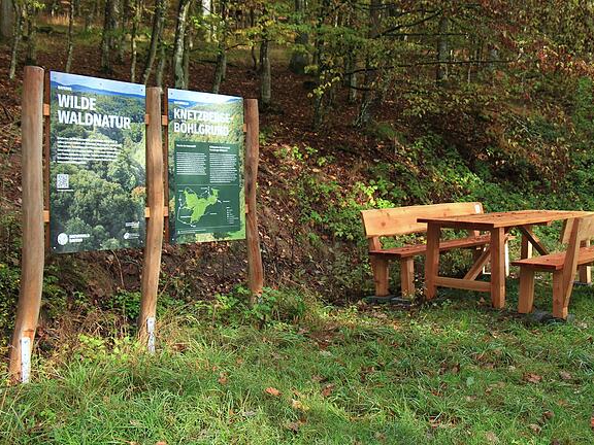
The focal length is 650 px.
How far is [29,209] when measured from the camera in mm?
4477

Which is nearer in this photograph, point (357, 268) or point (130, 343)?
point (130, 343)

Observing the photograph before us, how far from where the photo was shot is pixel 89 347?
4.60 m

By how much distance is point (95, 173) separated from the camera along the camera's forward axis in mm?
4841

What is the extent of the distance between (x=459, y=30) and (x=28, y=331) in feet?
33.3

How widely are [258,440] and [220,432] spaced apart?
21 cm

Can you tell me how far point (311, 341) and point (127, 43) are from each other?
55.4 ft

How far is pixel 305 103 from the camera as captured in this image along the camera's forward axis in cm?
1501

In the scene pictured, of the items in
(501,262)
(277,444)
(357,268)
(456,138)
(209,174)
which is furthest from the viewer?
(456,138)

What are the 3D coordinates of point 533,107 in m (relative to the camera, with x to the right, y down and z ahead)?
(4.79, -2.33, 12.99)

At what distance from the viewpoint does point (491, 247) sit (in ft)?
23.3

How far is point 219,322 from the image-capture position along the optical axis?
5.92 meters

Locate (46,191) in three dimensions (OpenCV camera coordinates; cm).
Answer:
(-174, -22, 464)

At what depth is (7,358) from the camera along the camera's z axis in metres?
4.76

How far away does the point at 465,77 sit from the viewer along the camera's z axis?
42.4ft

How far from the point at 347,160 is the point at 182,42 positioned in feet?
11.3

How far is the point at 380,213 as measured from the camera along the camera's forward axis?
25.8 feet

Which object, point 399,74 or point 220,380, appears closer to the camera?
point 220,380

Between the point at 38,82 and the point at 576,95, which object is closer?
the point at 38,82

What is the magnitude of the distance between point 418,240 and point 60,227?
265 inches

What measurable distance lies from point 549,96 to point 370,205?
23.3 ft

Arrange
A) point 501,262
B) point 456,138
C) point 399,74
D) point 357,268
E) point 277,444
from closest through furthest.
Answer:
point 277,444 → point 501,262 → point 357,268 → point 399,74 → point 456,138

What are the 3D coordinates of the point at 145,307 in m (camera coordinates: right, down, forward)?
(-1.20, 0.68, 5.25)
